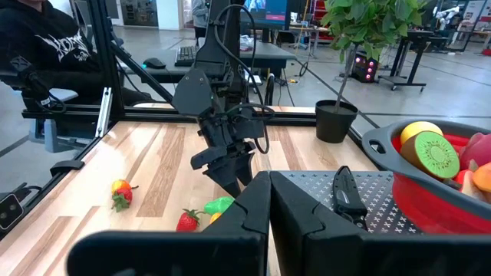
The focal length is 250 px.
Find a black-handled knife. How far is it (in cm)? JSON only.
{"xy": [350, 208], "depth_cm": 27.3}
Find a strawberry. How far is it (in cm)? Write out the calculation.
Pixel: (188, 223)
Endpoints: (180, 218), (198, 224)
Size in the image = √((198 − 180)² + (224 − 218)²) = 19 px
Actual size ≈ 3.2 cm
Depth = focal length × actual size / size in the image = 250 × 3.2 / 19 = 42.1 cm
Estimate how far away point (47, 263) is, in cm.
35.3
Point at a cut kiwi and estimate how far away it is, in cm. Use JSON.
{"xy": [426, 150], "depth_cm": 23.9}
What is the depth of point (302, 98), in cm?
365.1
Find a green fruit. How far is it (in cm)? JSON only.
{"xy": [219, 205], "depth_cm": 45.4}
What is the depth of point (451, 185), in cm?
22.2
